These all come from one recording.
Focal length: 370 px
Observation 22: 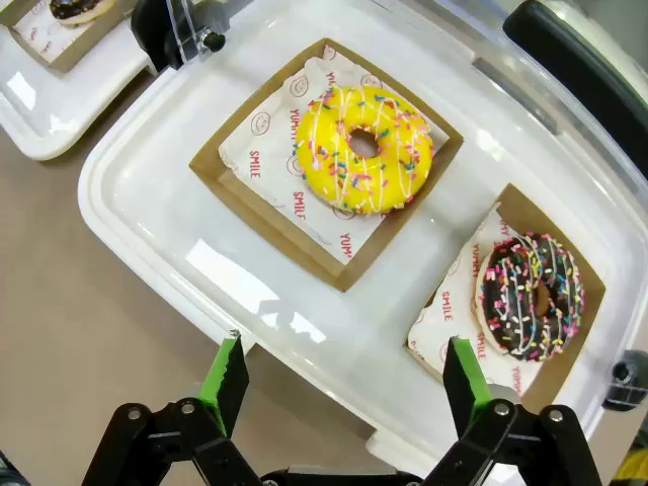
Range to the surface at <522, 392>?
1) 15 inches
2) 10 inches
2)
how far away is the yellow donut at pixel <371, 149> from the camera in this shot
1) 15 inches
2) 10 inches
2)
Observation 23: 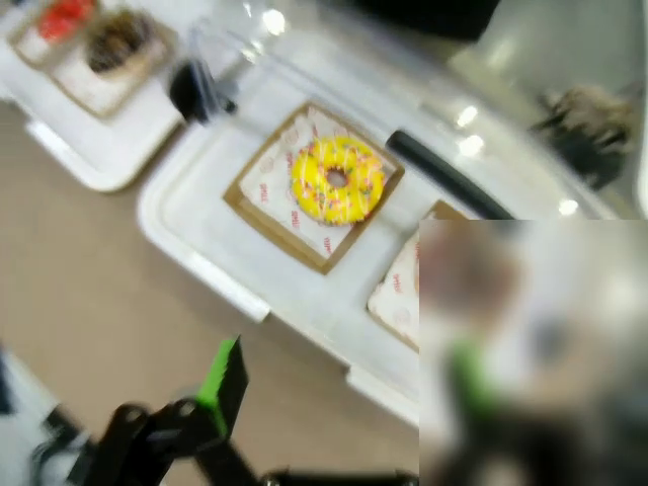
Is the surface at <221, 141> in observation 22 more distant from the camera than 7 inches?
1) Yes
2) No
1)
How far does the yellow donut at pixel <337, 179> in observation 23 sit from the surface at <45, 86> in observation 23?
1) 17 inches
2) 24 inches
1)
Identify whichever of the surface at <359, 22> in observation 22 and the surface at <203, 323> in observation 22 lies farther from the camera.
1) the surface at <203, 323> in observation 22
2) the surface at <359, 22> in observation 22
2)
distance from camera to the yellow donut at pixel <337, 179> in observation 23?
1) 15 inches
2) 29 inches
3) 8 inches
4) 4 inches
1)
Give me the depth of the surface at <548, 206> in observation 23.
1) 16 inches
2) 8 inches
1)
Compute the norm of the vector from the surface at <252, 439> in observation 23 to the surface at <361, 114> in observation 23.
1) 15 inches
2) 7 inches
1)
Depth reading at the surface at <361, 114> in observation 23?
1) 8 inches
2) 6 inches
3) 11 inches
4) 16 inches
4)
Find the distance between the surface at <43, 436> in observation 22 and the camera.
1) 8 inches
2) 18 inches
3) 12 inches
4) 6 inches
1)
